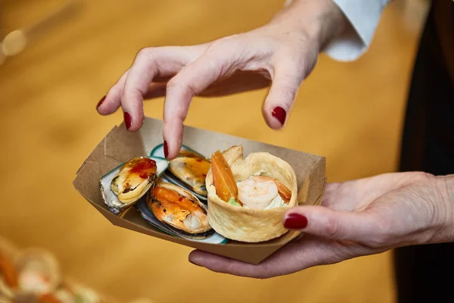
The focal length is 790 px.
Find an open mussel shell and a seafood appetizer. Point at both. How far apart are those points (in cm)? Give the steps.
Open mussel shell: pixel (130, 182), depth ~ 51.3 cm
Seafood appetizer: pixel (249, 195), depth ~ 49.7 cm
Difference in the image plane ~ 7.7 cm
Depth difference = 51.3 - 49.7 = 1.6 cm
Total distance = sqrt(difference in the image plane**2 + depth difference**2) = sqrt(7.7**2 + 1.6**2) = 7.9 cm
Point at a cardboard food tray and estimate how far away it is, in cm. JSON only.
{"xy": [204, 145], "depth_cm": 57.2}
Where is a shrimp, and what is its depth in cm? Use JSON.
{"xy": [257, 192], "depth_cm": 49.9}
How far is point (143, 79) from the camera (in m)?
0.541
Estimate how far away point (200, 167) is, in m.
0.546
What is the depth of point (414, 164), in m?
0.631
